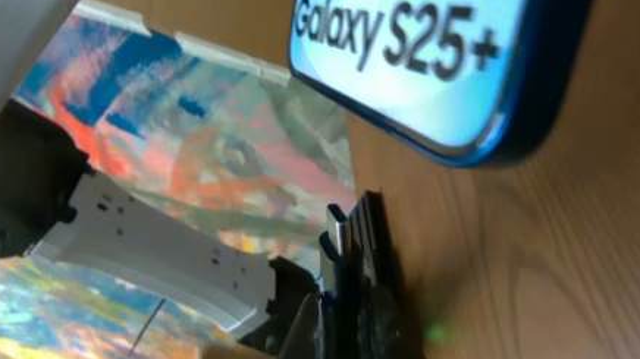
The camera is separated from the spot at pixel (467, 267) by 443 mm.
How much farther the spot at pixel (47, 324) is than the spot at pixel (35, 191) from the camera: 1243 mm.
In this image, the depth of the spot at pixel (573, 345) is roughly 318 mm.
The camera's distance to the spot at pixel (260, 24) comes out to 868 mm.
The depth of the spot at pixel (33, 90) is 971 mm.
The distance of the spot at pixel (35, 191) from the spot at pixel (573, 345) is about 378 mm.
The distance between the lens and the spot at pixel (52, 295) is 1480 mm.
